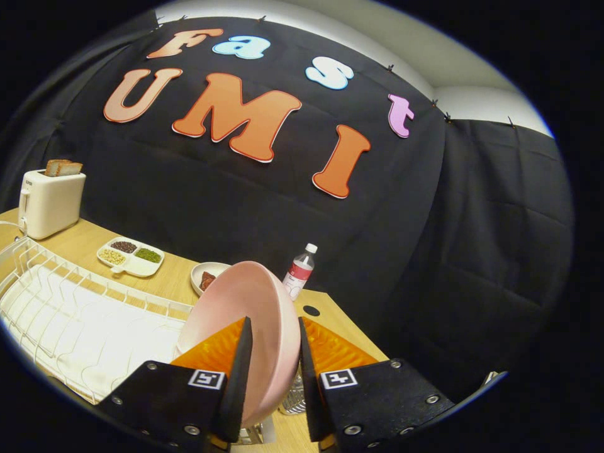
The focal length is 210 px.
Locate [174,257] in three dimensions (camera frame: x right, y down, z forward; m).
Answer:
(-0.372, 0.104, 0.518)

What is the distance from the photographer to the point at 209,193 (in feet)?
1.876

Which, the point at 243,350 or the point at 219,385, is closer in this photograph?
the point at 219,385

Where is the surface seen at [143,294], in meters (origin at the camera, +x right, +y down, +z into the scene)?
(-0.218, 0.109, 0.209)

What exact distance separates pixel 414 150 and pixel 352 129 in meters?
0.348

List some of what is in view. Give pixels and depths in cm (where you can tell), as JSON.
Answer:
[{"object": "shallow bowl", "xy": [202, 277], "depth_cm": 45.3}, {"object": "pink plate", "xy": [251, 311]}, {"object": "white divided dish", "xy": [131, 257], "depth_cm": 36.0}, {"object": "white toaster", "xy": [51, 202]}]

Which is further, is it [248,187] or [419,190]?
[419,190]

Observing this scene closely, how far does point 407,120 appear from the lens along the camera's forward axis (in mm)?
755

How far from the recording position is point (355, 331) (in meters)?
0.494

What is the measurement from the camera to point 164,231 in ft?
1.794

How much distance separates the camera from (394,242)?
805 millimetres

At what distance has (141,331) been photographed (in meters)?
0.192

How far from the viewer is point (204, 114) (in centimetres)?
50.2

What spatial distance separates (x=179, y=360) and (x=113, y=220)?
2.290ft

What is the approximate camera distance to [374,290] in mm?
821

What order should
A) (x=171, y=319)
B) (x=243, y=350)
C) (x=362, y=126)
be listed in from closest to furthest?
(x=243, y=350)
(x=171, y=319)
(x=362, y=126)

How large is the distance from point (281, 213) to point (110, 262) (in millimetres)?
519

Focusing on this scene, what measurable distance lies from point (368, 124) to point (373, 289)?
77.8cm
